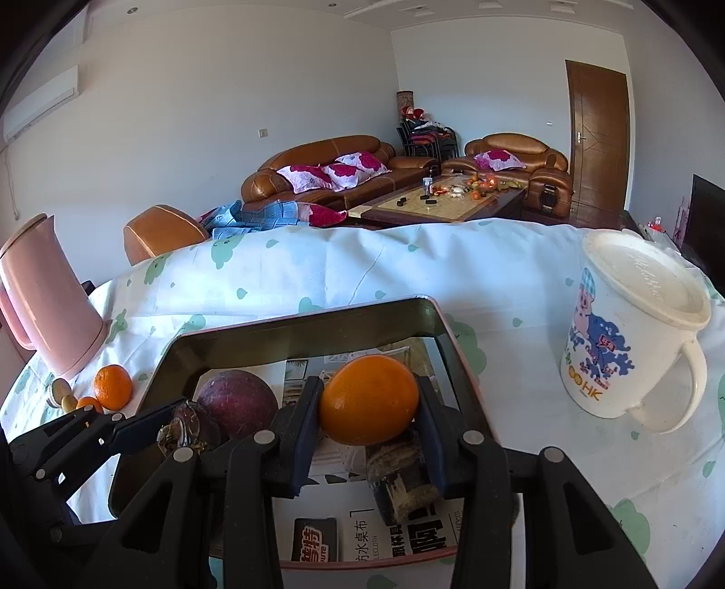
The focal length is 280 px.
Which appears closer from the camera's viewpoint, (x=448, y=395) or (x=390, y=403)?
(x=390, y=403)

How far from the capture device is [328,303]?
0.240m

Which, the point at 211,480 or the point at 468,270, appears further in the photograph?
the point at 468,270

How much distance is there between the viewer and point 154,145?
151.0cm

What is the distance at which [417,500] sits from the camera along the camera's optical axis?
0.090 meters

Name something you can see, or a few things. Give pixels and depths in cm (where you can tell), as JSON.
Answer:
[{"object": "orange", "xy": [368, 399], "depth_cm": 9.6}, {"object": "white tablecloth", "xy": [345, 267], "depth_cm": 23.8}, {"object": "jug", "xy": [45, 295]}, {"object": "cream mug", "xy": [630, 331]}, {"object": "tin tray", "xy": [317, 324], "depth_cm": 18.9}]

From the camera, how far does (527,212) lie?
2413 mm

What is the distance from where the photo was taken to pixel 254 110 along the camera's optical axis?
2.068 m

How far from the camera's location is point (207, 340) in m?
0.187

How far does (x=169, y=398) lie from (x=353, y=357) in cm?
14.6

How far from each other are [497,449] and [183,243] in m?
1.301

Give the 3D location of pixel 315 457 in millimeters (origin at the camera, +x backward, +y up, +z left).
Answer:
(-146, -85, 29)

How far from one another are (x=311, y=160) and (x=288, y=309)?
2.736m

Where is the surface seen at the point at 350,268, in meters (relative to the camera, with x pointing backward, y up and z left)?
(-0.237, 0.037, 0.012)

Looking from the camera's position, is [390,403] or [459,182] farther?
[459,182]

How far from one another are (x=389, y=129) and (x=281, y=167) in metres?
2.140

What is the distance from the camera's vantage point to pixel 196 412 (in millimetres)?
113

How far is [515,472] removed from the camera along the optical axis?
0.064 metres
